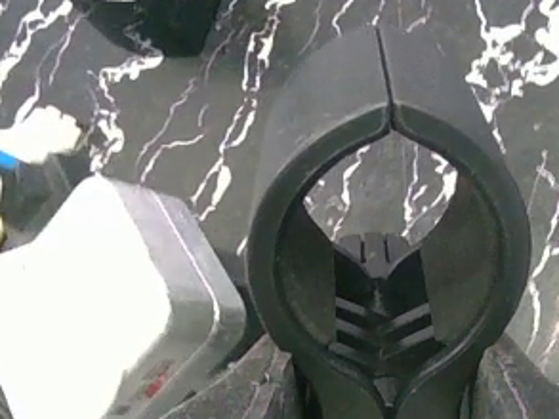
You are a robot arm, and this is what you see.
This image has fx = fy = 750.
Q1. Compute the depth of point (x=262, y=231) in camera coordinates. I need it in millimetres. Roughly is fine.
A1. 108 mm

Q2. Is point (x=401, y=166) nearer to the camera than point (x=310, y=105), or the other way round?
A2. Point (x=310, y=105)

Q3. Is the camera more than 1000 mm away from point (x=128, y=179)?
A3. Nope

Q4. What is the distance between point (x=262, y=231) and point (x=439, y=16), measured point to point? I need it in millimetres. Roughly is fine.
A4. 412 mm

